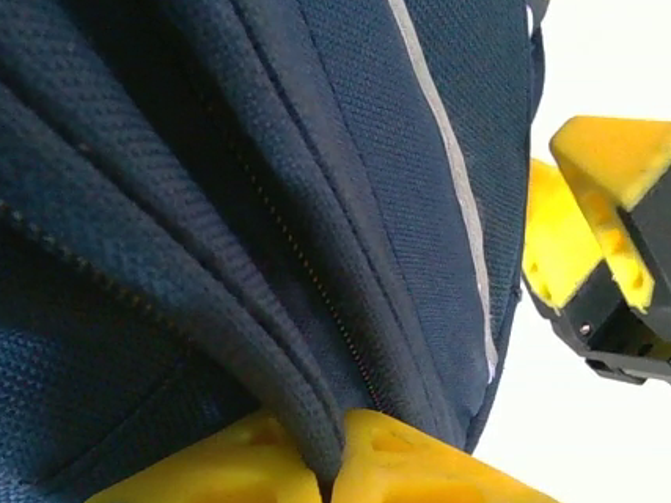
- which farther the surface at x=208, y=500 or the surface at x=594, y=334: The surface at x=594, y=334
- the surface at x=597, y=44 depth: 0.700 meters
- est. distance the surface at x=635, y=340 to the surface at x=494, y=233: 0.107 meters
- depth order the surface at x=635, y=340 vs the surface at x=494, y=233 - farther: The surface at x=635, y=340
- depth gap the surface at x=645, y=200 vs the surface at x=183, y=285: 0.121 meters
